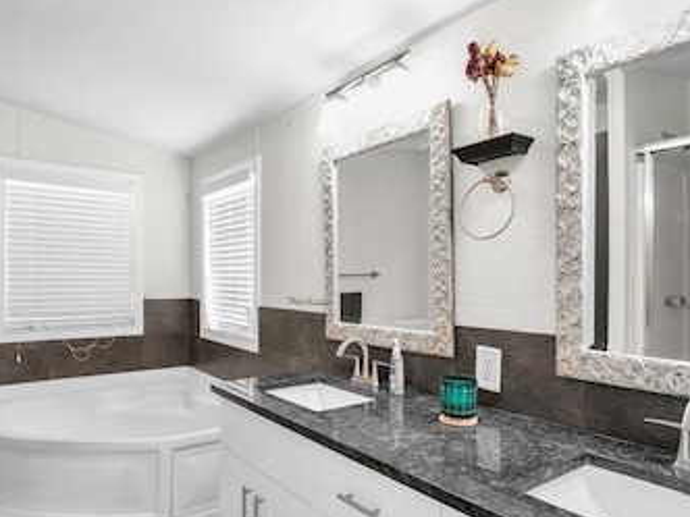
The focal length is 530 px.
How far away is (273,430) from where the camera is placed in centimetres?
172

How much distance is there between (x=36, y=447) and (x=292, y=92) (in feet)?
6.82

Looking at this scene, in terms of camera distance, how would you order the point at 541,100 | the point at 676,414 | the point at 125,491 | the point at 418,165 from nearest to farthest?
the point at 676,414 → the point at 541,100 → the point at 418,165 → the point at 125,491

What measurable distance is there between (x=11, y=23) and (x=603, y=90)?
2.39 m

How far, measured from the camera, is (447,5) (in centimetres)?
183

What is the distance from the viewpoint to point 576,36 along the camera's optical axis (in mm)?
1534

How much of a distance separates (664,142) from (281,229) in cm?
189

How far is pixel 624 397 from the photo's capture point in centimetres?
138

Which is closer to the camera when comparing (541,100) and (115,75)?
(541,100)

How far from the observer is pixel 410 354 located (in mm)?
2041

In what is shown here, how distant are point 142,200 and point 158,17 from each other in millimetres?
1856

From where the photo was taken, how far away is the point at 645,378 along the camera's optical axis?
133 cm

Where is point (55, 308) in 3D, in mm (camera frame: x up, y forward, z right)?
(-328, 3383, -1894)

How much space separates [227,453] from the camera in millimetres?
2008

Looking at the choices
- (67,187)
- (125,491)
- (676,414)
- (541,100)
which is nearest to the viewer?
(676,414)

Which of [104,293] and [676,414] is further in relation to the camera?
[104,293]

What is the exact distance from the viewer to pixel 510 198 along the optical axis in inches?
67.2

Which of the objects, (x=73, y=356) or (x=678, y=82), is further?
(x=73, y=356)

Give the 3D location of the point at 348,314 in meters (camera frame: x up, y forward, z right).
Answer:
(-0.25, 2.33, 0.01)

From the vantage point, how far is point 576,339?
58.4 inches

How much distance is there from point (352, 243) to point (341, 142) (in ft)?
1.53

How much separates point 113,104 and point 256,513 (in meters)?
2.44

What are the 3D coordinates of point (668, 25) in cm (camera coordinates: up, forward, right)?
(56, 133, 78)
